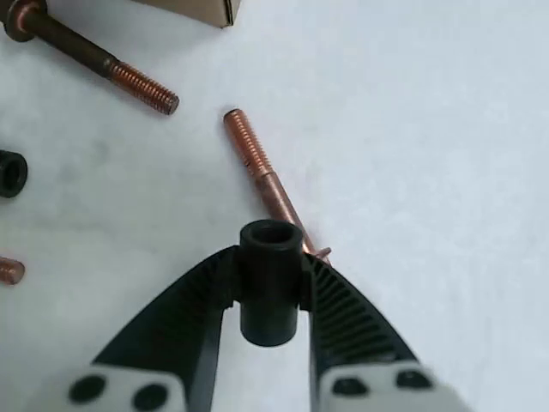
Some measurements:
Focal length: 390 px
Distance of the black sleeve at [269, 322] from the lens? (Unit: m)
0.125
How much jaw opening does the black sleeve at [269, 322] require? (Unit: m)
0.019
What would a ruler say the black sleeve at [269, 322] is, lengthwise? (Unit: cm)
4.2
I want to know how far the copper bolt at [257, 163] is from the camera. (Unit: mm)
154
